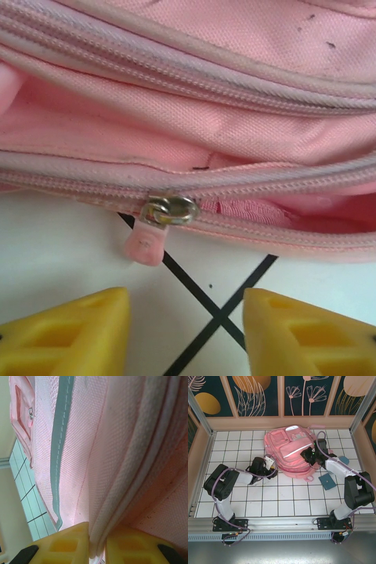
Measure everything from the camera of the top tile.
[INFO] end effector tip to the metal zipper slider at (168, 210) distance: 2.9 cm
